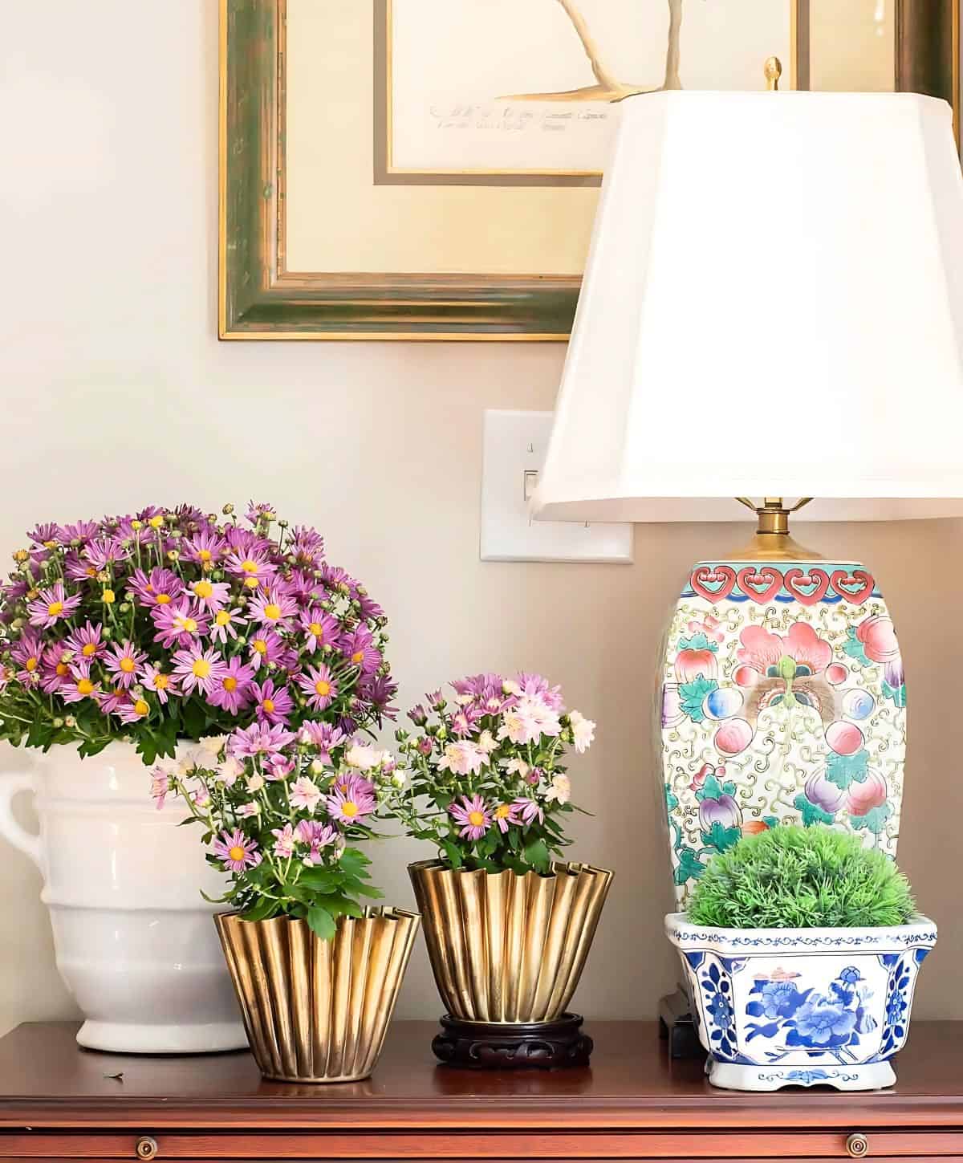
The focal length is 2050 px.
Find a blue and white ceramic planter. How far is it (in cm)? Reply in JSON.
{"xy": [800, 1002], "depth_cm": 127.8}
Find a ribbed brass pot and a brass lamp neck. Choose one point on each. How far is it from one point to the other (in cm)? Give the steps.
Ribbed brass pot: at (509, 937), depth ≈ 134.4 cm
Brass lamp neck: at (774, 533), depth ≈ 147.7 cm
Difference in the image plane ≈ 33.1 cm
Depth difference = 147.7 − 134.4 = 13.3 cm
Total distance = √(difference in the image plane² + depth difference²) = √(33.1² + 13.3²) = 35.7 cm
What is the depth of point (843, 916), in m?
1.287
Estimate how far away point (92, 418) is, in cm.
163.5
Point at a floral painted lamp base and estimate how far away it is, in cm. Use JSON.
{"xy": [777, 707], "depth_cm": 140.4}
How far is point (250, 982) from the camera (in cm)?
129.2
